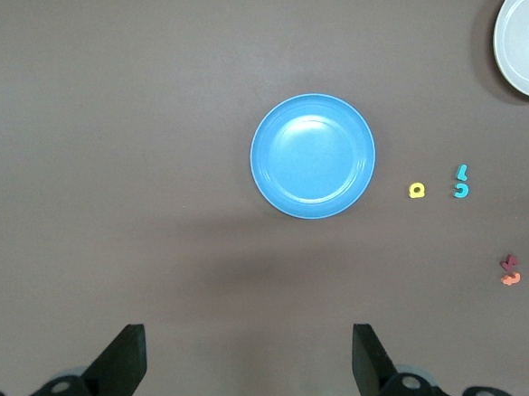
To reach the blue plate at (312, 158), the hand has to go right.
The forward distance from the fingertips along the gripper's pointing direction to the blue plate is 41.4 centimetres.
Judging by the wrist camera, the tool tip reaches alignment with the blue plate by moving up.
